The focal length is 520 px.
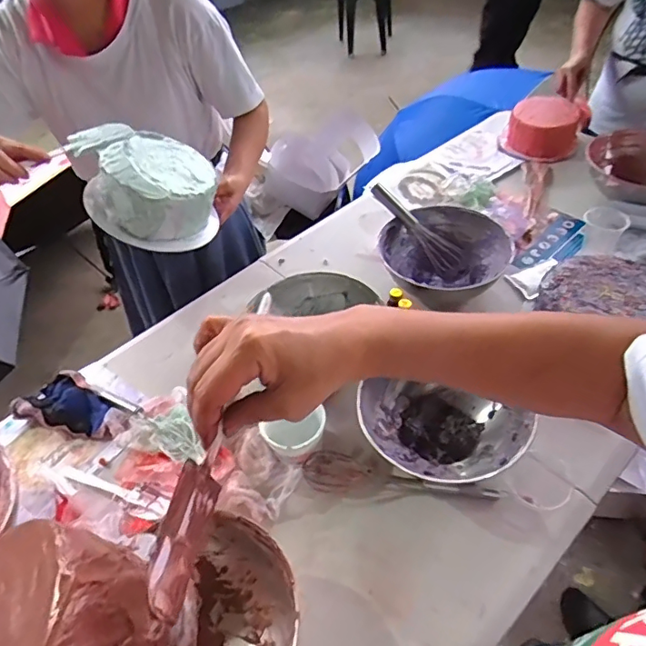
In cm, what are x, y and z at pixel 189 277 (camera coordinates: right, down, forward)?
(-32.0, -10.9, 125.4)

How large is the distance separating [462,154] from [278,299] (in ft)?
2.442

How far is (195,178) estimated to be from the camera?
78.0cm

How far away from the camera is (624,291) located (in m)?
0.867

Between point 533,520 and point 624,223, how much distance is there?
2.066ft

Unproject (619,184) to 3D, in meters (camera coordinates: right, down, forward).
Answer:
(0.619, -0.289, 1.071)

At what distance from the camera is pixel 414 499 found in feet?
2.471

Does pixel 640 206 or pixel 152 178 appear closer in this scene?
pixel 152 178

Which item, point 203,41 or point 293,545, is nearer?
point 293,545

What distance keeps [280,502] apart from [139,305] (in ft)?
2.720

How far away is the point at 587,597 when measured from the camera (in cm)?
127.8

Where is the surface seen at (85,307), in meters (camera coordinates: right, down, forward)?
(-1.121, -0.074, 2.491)

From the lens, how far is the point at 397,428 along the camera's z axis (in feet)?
2.668

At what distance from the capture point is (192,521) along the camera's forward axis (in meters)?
0.343

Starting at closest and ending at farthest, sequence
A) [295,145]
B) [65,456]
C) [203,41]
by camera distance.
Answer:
[65,456] → [203,41] → [295,145]

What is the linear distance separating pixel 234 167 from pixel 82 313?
5.896ft

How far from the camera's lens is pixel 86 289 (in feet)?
8.115

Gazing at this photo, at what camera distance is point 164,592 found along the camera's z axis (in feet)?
1.042

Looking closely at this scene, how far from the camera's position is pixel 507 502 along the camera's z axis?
72.6cm

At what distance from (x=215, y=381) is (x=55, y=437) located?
67.7cm

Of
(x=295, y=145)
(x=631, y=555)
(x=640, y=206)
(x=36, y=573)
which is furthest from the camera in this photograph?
(x=295, y=145)

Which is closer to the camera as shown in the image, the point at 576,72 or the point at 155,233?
the point at 155,233

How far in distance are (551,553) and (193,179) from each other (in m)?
0.718
